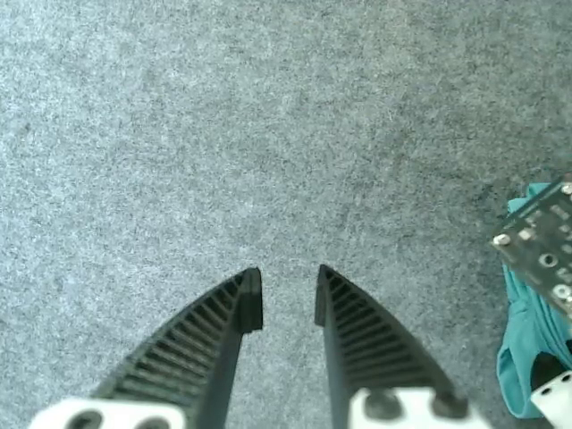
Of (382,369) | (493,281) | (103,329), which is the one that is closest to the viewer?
(382,369)

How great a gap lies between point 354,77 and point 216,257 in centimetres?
15.5

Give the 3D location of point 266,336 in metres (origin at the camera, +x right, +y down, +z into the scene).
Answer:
(-0.012, 0.084, 0.280)

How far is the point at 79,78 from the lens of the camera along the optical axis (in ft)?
0.959

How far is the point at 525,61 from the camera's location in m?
0.260

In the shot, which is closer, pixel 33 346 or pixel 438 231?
pixel 438 231

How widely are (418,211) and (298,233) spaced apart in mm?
82

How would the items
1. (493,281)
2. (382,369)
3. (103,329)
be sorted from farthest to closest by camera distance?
(103,329), (493,281), (382,369)

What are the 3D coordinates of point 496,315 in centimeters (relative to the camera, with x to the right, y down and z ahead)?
(13.8, 6.5, 26.3)

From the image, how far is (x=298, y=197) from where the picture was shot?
0.277m

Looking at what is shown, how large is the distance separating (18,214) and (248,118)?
186 mm

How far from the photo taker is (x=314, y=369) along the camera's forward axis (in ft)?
0.906

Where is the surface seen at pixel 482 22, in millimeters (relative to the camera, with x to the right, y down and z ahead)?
(128, -125, 263)

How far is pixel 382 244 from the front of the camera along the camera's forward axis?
0.271 m

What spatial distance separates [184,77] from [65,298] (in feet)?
0.597

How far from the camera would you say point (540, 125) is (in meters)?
0.260

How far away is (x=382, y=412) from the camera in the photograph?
0.075 m

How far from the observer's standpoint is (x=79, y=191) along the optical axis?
0.964 ft

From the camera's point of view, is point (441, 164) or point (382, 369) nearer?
point (382, 369)

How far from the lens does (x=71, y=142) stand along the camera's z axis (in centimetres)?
29.4

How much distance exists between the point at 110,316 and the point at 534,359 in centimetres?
27.7

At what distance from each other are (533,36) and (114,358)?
35.9 centimetres

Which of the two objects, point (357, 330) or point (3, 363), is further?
point (3, 363)
